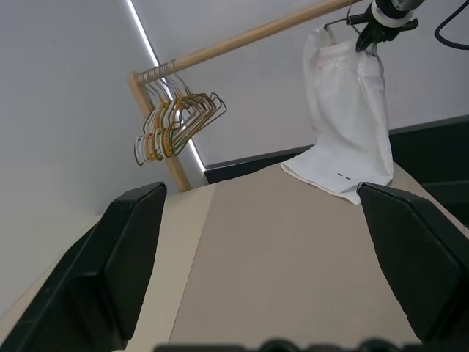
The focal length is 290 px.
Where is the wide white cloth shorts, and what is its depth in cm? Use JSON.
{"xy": [348, 125], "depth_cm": 61.2}
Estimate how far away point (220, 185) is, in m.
0.745
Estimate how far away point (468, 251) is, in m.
0.062
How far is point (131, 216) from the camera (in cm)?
7.3
